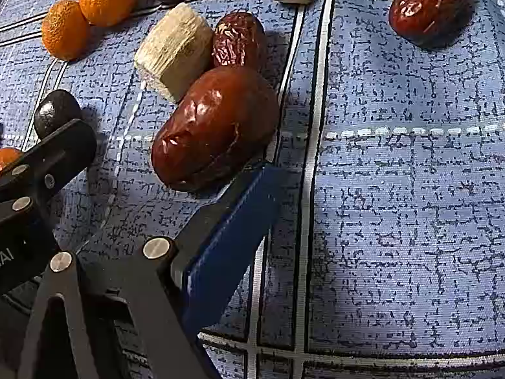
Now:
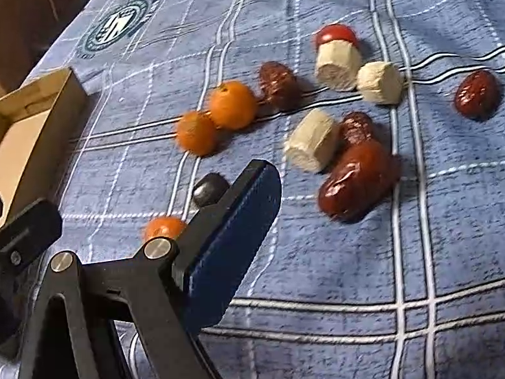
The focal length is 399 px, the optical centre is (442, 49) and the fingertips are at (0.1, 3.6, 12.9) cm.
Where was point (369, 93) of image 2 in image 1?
out of view
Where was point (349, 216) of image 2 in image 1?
[197, 187]
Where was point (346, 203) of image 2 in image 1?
[185, 168]
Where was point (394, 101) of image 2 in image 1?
out of view
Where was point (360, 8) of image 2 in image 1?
out of view
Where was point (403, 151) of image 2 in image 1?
[295, 85]
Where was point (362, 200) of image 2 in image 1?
[213, 164]
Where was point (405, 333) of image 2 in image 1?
out of view
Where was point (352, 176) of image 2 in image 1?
[192, 126]
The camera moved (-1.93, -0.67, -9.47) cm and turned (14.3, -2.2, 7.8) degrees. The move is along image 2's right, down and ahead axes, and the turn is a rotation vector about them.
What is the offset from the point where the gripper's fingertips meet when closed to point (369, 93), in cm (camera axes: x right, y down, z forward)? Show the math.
Same point in image 1: out of view, so can't triangulate
Depth by eye ≈ 24.2 cm
Right of the camera = (x − centre x) × depth / focal length = (369 − 442) × 24.2 / 399 = -4.4 cm
Down from the camera = (y − centre y) × depth / focal length = (93 − 49) × 24.2 / 399 = 2.7 cm
From the fingertips = (right, down, depth) − fingertips = (-4.4, 2.7, 24.2) − (0.1, 3.6, 12.9) = (-4.5, -0.9, 11.3) cm
Between the fingers? no
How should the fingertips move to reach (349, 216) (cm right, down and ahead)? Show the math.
Same point in image 1: (197, 187)
Lens distortion: too large to triangulate
Depth by eye ≈ 18.3 cm
Right of the camera ≈ -4.6 cm
Down from the camera ≈ 8.3 cm
From the fingertips = (right, down, depth) − fingertips = (-4.6, 8.3, 18.3) − (0.1, 3.6, 12.9) = (-4.7, 4.7, 5.4) cm
Between the fingers? no
